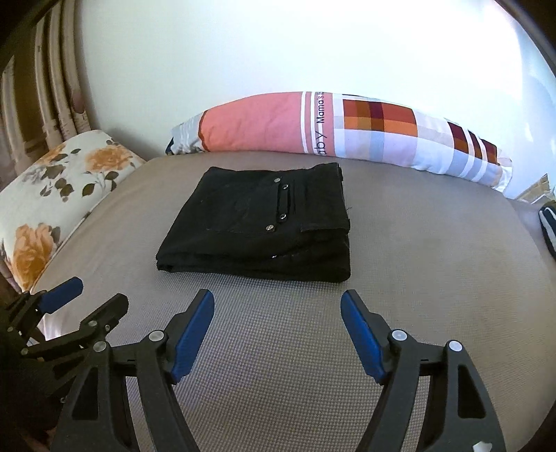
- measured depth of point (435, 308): 19.4 centimetres.
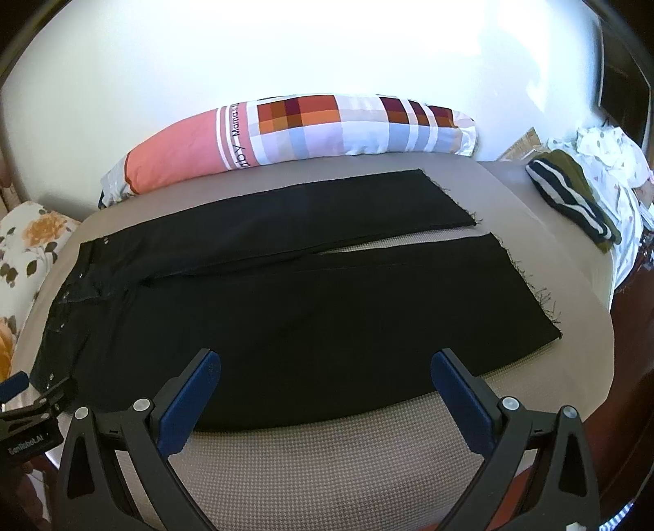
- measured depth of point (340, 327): 24.3 centimetres.
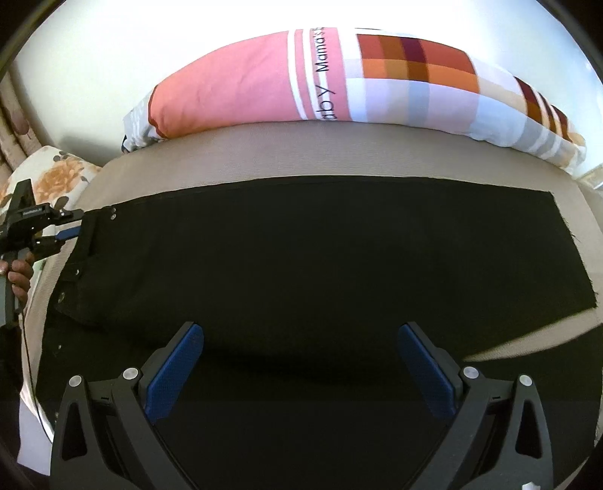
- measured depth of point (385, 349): 14.2 centimetres.
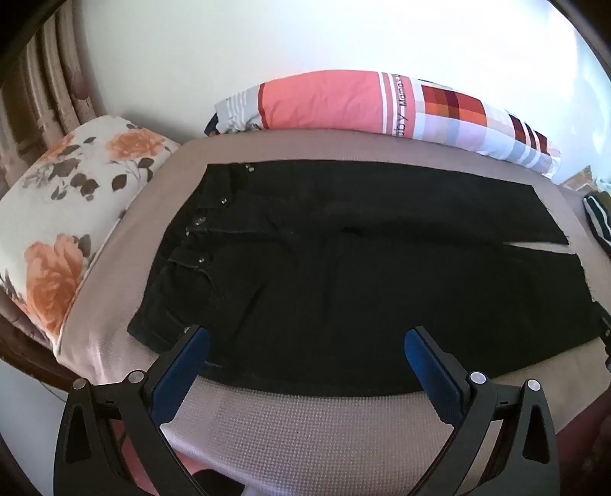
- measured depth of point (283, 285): 26.1 centimetres.
